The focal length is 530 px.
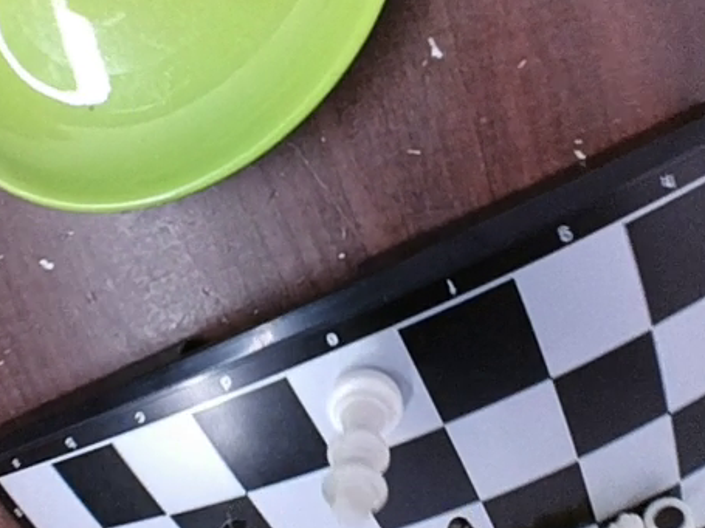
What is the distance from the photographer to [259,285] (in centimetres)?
14.5

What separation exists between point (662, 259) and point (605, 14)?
67mm

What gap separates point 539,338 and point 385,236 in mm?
49

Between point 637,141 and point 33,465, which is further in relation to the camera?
point 33,465

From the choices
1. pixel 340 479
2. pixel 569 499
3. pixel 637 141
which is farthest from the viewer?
pixel 569 499

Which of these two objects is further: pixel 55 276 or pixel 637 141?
pixel 55 276

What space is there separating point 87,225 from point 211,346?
0.053 meters

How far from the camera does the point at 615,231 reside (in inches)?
4.73

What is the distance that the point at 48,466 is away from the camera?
0.150m

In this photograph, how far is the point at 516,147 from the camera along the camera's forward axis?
13.2cm

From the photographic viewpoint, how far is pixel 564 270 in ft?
0.405

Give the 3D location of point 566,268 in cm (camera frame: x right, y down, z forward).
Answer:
(5.3, 0.1, 12.3)

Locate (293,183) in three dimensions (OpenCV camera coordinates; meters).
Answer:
(-0.015, -0.021, 0.137)

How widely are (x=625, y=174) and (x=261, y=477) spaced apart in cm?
13.0

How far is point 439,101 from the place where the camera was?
5.10 inches

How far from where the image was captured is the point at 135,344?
0.500 ft

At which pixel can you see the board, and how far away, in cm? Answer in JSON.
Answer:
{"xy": [501, 344], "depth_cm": 12.9}

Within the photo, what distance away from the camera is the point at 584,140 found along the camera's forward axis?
5.12 inches
